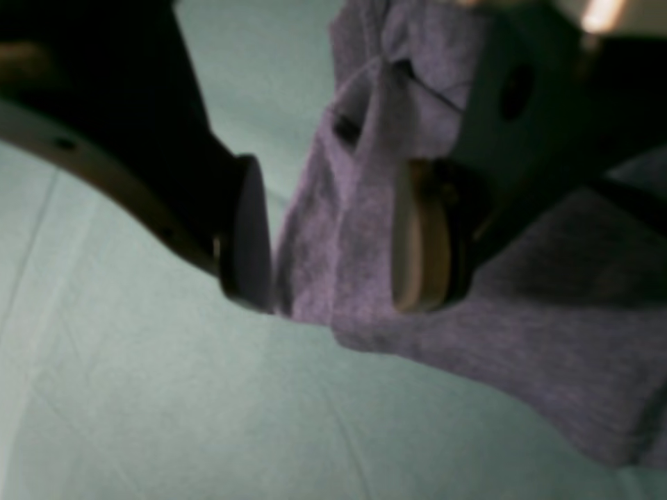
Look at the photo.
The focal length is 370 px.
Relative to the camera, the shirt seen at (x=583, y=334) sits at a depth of 13.8 centimeters.
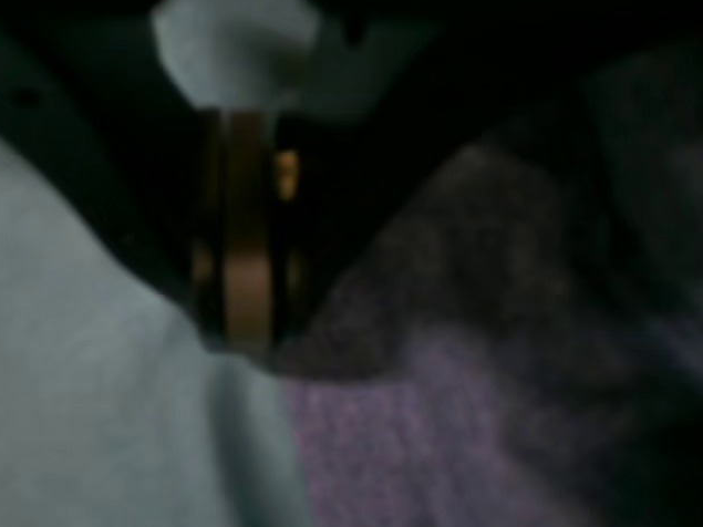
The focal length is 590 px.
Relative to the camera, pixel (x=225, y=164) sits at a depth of 9.4 centimeters.
